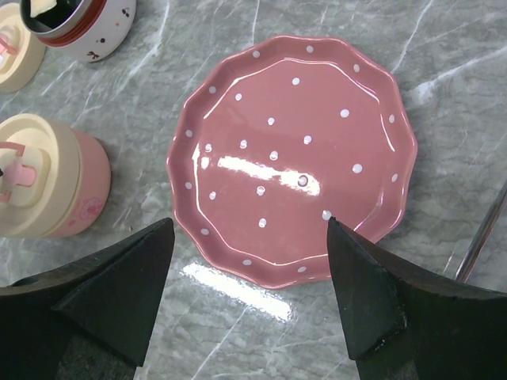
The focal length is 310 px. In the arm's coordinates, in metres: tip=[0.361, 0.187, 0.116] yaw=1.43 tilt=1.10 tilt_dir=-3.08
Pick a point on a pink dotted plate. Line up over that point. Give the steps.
Pink dotted plate: pixel (295, 138)
Going straight down, the gripper lands at: (301, 233)
Offset right in the picture ≈ -0.003 m
Offset up in the picture ≈ 0.075 m
Picture right, in the arm's axes = (cos(yaw), sin(yaw)) = (cos(1.43), sin(1.43)) = (0.140, 0.990)
Picture up, in the arm's axes = (-sin(yaw), cos(yaw)) = (-0.990, 0.140)
Move = offset right * picture right + offset up * picture up = -0.003 * (0.140, 0.990) + 0.075 * (-0.990, 0.140) = (-0.075, 0.008) m
Goal = tip + move = (0.361, 0.187) + (-0.075, 0.008) = (0.286, 0.195) m
Length of the move = sqrt((-0.075)^2 + 0.008^2) = 0.075 m
Already lined up (within 0.02 m)? 0.075 >= 0.02, so no
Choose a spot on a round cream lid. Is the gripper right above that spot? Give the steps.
Round cream lid: pixel (40, 148)
Going straight down, the gripper lands at: (301, 233)
Offset right in the picture ≈ -0.219 m
Offset up in the picture ≈ 0.076 m
Picture right, in the arm's axes = (cos(yaw), sin(yaw)) = (cos(1.43), sin(1.43)) = (0.140, 0.990)
Picture up, in the arm's axes = (-sin(yaw), cos(yaw)) = (-0.990, 0.140)
Move = offset right * picture right + offset up * picture up = -0.219 * (0.140, 0.990) + 0.076 * (-0.990, 0.140) = (-0.106, -0.206) m
Goal = tip + move = (0.361, 0.187) + (-0.106, -0.206) = (0.255, -0.019) m
Length of the move = sqrt((-0.106)^2 + (-0.206)^2) = 0.232 m
Lined up (within 0.02 m)? 0.232 >= 0.02, so no
